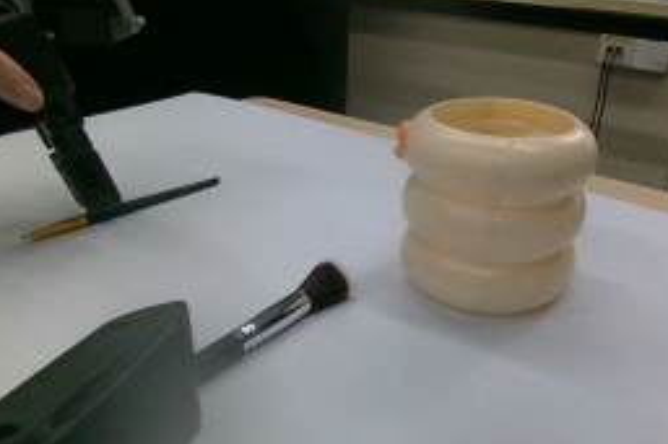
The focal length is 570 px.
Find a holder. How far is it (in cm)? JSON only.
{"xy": [497, 206], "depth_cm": 27.8}
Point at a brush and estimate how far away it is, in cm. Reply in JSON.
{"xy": [284, 312], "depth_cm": 29.3}
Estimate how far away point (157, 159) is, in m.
0.499
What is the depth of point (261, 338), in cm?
28.1
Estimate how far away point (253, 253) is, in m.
0.365
